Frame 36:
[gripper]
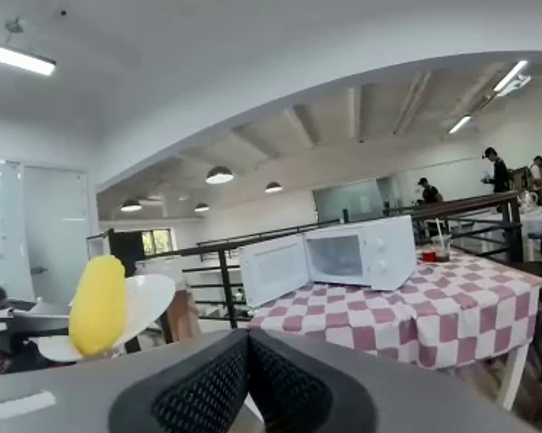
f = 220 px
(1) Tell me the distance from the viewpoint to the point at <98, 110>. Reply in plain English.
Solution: Approximately 2.66 m.
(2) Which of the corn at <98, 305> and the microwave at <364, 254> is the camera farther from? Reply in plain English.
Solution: The microwave.
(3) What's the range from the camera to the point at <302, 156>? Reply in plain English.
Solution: Depth: 5.99 m.
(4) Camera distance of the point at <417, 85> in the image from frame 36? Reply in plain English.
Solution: Maybe 3.56 m.
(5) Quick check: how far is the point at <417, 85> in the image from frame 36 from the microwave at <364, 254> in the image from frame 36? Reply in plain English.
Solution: They're about 4.61 m apart.
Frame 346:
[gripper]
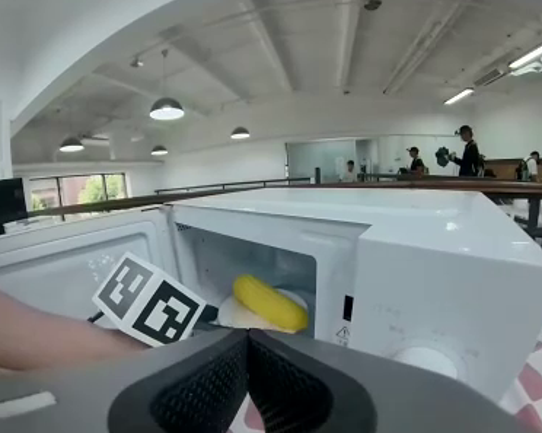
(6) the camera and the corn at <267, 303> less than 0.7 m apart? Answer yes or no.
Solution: Yes
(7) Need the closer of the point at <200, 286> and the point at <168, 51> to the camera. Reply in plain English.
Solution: Should be the point at <200, 286>.
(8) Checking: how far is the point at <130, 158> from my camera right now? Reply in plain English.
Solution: Its depth is about 4.86 m.
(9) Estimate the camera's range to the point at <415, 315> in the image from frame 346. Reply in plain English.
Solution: 0.10 m or so.
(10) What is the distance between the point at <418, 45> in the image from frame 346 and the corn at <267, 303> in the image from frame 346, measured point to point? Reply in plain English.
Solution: Straight line: 4.80 m.
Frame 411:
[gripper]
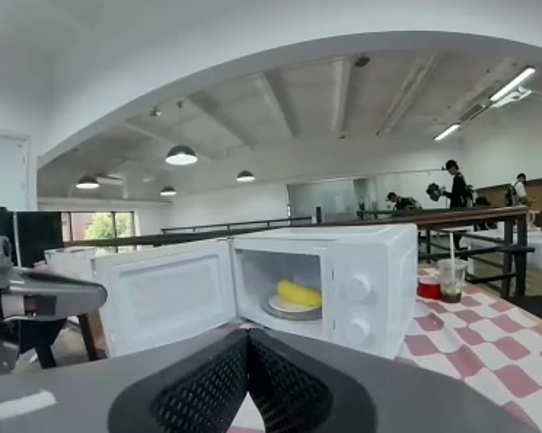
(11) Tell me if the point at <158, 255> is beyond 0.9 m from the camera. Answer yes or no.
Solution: No
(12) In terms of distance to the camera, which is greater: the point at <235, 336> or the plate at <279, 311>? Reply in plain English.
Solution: Farther: the plate at <279, 311>
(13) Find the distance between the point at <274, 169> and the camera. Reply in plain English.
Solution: It's about 5.81 m away.
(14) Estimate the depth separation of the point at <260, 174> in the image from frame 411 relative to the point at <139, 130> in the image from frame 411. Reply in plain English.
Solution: Depth difference is 2.15 m.
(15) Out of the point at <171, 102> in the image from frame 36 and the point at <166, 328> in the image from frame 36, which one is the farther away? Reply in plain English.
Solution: The point at <171, 102> in the image from frame 36, by depth.
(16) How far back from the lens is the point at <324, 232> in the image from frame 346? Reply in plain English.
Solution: It's roughly 0.16 m from the lens.
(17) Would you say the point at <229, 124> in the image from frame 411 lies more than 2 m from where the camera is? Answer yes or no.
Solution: Yes
